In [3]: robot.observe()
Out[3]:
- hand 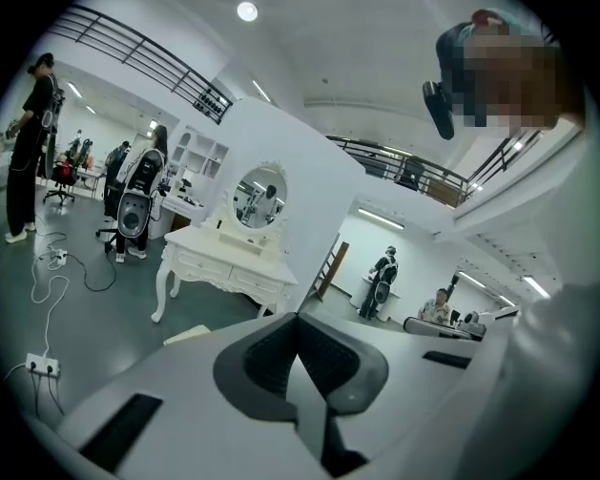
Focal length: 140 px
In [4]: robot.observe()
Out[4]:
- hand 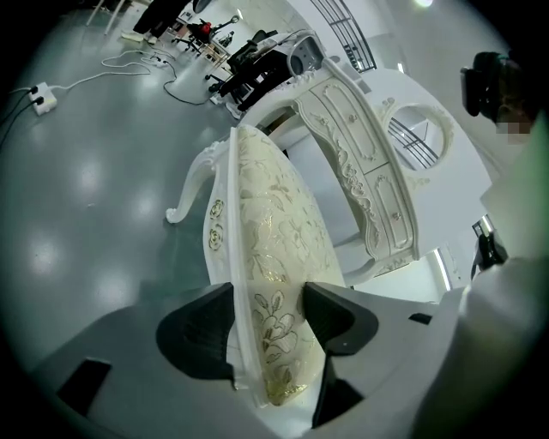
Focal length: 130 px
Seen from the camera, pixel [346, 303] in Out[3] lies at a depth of 3.15m.
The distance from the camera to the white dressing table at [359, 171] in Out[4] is 0.49m.
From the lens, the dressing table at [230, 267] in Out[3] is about 0.90m away.
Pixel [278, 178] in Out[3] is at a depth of 1.24m.
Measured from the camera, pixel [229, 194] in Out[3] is 1.12m away.
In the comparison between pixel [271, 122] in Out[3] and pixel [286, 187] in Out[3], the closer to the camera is pixel [286, 187] in Out[3].
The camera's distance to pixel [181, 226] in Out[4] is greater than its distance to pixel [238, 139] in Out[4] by 0.28m.
